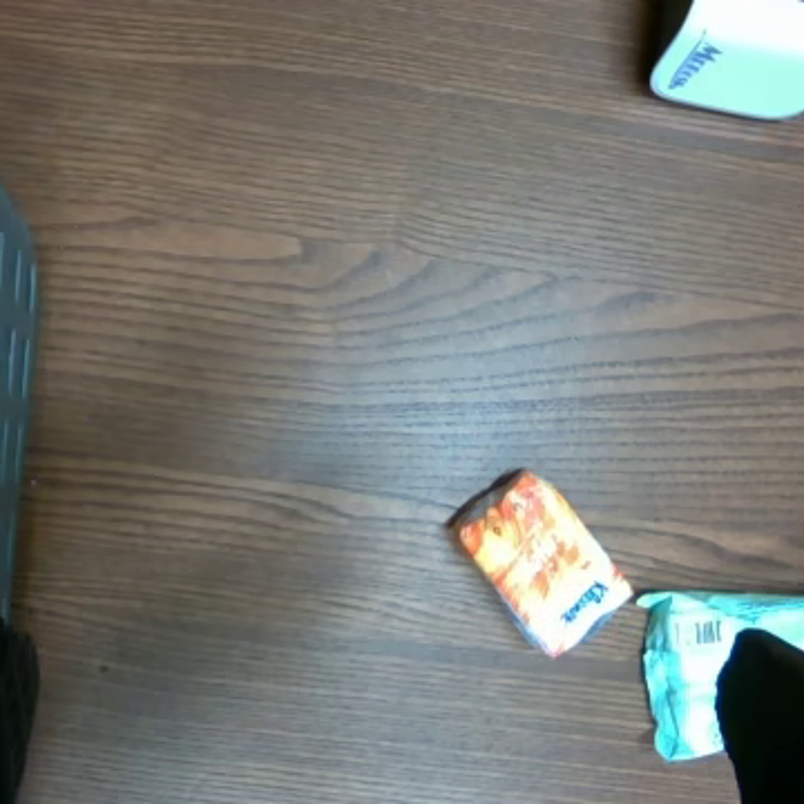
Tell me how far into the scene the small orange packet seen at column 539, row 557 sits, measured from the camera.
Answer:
33.8 cm
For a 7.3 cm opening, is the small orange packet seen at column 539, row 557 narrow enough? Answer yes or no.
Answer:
Yes
